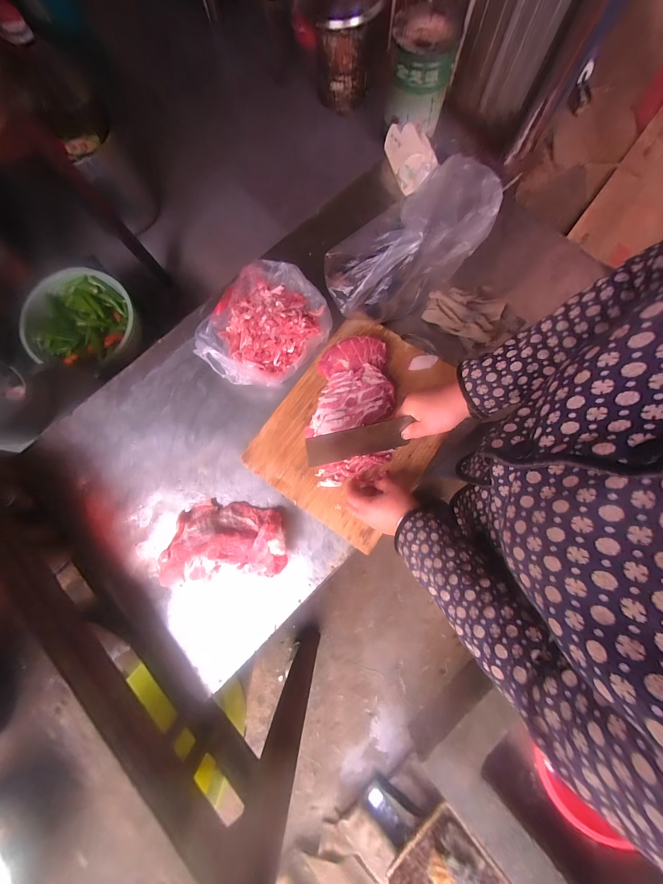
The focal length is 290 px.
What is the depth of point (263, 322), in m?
0.554
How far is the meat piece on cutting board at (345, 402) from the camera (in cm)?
55.3
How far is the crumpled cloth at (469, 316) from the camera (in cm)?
61.3
